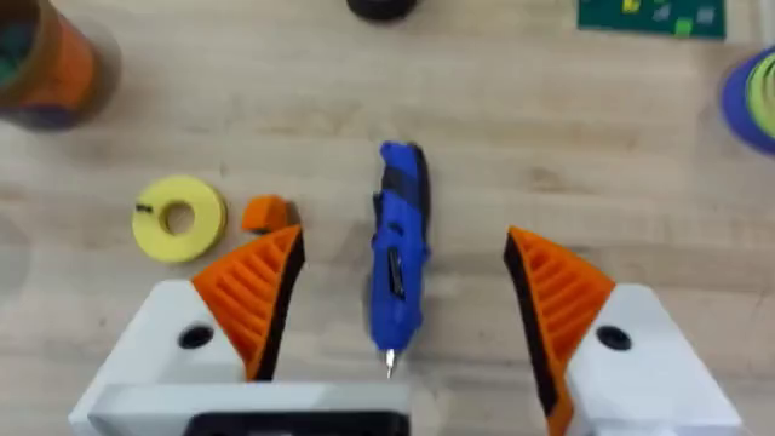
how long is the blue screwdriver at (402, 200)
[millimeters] 212 millimeters.
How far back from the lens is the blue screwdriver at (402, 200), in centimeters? It's about 42.8 centimeters away.
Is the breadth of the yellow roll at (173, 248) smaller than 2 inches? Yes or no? no
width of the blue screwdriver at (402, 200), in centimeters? Approximately 5.0 centimeters.
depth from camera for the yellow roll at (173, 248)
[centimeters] 44.3 centimeters from the camera.
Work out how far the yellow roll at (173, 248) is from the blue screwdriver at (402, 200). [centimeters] 23.4 centimeters
